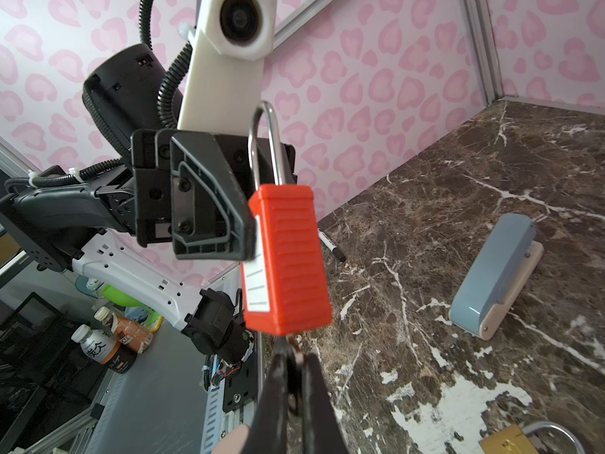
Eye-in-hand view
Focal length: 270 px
### If the two vertical halves of the frame changed places, would the blue-grey stapler be found to the left of the centre line?
Yes

### If the image were mistakenly rotated 180 degrees, which side of centre would the blue-grey stapler land on, right or left?
Left

